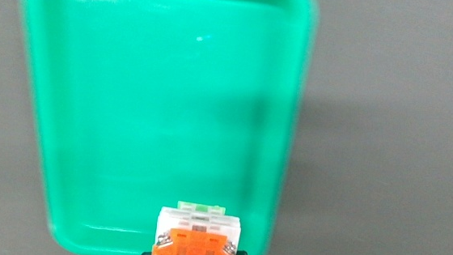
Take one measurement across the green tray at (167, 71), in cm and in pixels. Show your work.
Physical span ≈ 27.8 cm
Edge pixels: (35, 109), (296, 116)
Span in pixels = √((296 - 35)² + (116 - 109)²) = 261 px
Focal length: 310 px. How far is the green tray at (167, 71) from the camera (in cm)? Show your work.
Distance from the camera = focal length · physical span / span in pixels = 310 · 27.8 / 261 = 33.0 cm
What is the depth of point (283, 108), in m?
0.332
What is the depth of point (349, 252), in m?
0.436
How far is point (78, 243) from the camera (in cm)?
39.9
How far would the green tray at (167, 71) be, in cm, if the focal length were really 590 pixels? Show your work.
Distance from the camera = focal length · physical span / span in pixels = 590 · 27.8 / 261 = 62.8 cm
